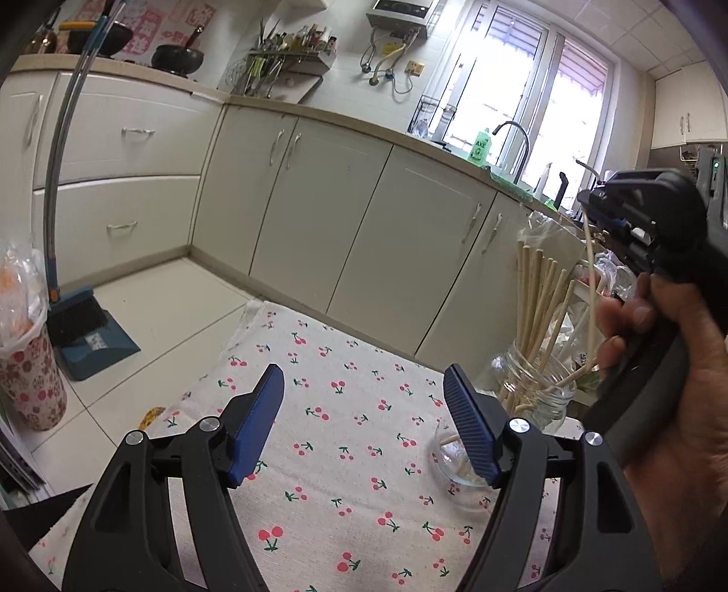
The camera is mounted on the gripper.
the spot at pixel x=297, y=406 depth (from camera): 20.9 cm
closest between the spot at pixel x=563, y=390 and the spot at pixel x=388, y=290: The spot at pixel x=563, y=390
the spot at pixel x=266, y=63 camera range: 111.5 cm
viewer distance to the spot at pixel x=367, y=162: 87.1 cm
